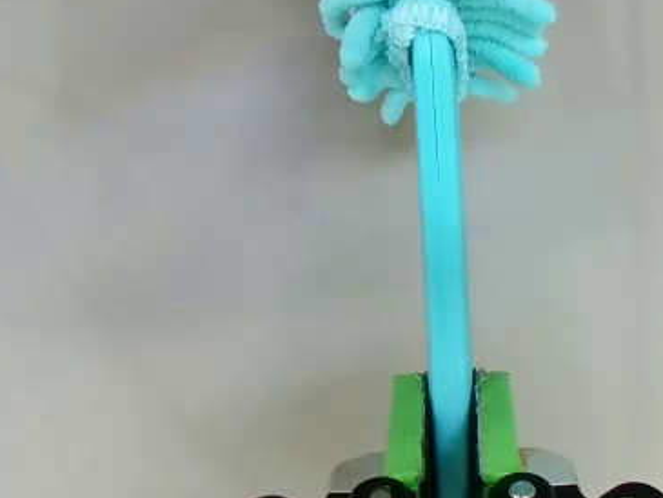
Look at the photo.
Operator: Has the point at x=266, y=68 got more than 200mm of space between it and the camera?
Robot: Yes.
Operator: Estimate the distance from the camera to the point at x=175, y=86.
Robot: 306mm.
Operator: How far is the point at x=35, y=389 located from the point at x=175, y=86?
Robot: 164mm.
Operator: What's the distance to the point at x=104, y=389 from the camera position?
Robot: 304mm.
